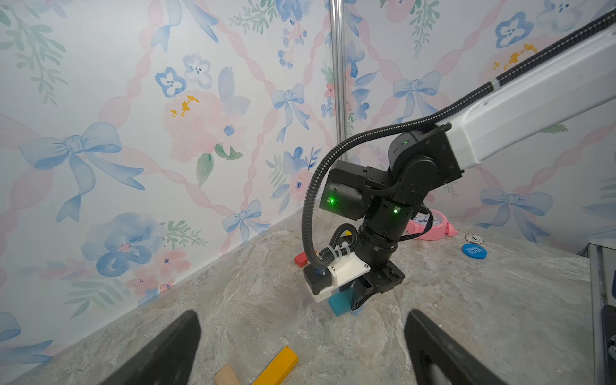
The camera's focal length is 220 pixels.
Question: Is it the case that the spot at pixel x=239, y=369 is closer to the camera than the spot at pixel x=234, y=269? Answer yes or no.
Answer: Yes

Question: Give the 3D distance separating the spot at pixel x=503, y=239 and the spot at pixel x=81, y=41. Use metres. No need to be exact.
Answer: The spot at pixel x=81, y=41 lies at a distance from the spot at pixel x=503, y=239 of about 1.03 meters.

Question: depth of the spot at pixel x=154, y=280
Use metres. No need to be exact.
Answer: The range from the camera to the spot at pixel x=154, y=280 is 0.57 meters.

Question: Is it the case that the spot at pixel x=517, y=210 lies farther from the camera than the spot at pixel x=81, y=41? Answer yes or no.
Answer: Yes

